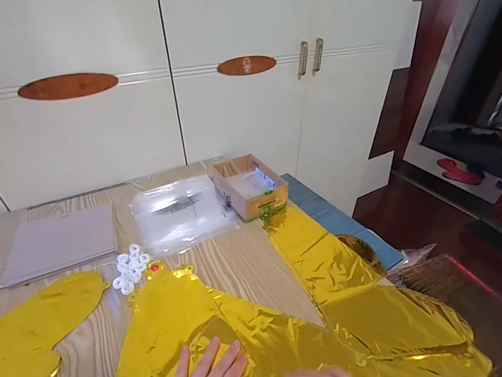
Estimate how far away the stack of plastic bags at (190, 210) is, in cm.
68.2
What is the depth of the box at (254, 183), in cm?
68.6
